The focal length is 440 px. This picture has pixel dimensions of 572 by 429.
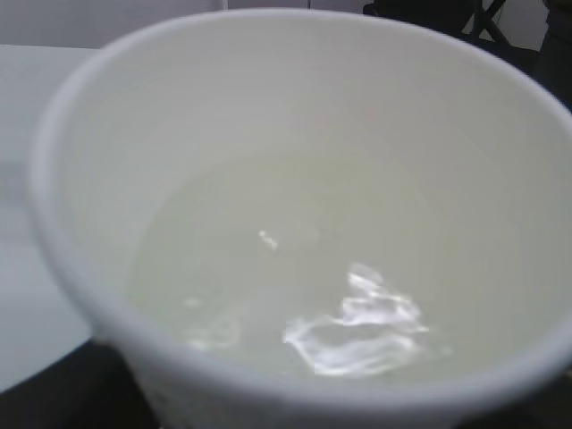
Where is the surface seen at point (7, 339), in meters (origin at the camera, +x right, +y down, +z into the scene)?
(-0.142, 0.071, 0.226)

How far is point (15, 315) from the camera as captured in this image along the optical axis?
9.38 inches

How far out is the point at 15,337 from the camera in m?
0.228

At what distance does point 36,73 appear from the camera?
0.500m

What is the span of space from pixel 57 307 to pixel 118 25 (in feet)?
1.970

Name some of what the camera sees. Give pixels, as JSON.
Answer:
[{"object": "paper cup", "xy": [295, 107]}, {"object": "water", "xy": [295, 286]}]

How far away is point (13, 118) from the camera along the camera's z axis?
1.362 ft

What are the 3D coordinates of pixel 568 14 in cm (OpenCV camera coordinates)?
(19.8, -13.0, 30.9)

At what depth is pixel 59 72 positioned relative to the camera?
506mm

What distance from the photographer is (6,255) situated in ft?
0.894

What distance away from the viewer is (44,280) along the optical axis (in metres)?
0.259

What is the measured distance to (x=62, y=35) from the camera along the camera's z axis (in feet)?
2.284
